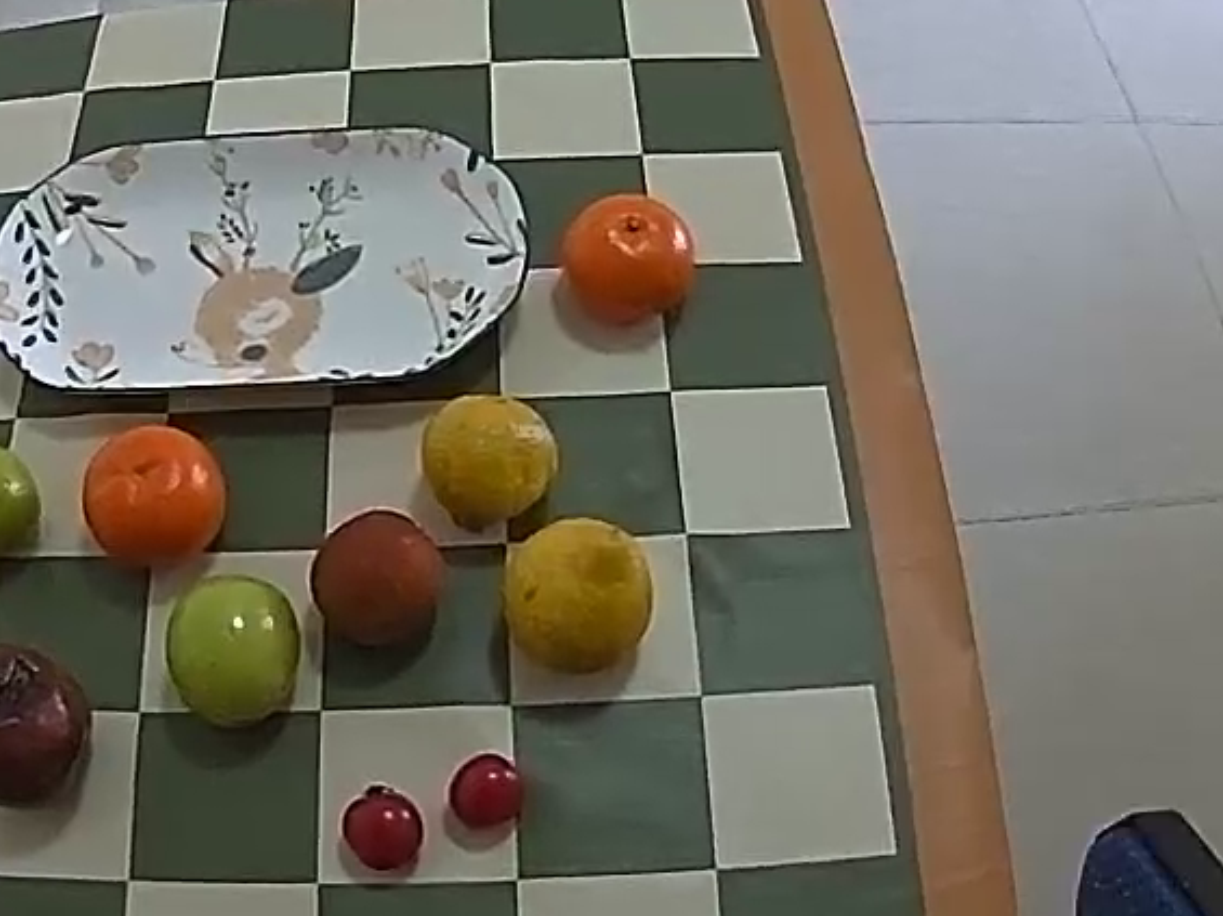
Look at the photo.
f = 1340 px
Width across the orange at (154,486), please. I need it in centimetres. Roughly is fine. 6 cm
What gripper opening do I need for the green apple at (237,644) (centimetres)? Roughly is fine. 5 cm
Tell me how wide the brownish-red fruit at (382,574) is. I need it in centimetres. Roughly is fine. 5 cm
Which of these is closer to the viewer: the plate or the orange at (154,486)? the orange
